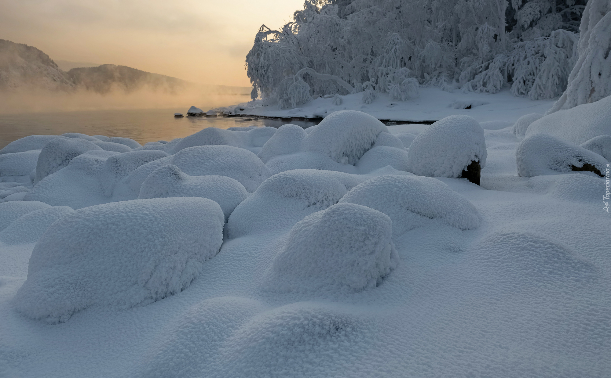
> Straight-line distance, the surface at (126, 223) to the ice crust on rock near (119, 255)? Use meters. Leave out the unit.
0.16
> Estimate how far the surface at (142, 258) lies from the surface at (66, 249) in the physical scene. Use meters. Leave out the unit.
0.37
> The surface at (142, 258) is how far from the camera? Use meters. Leave out the unit.
2.03
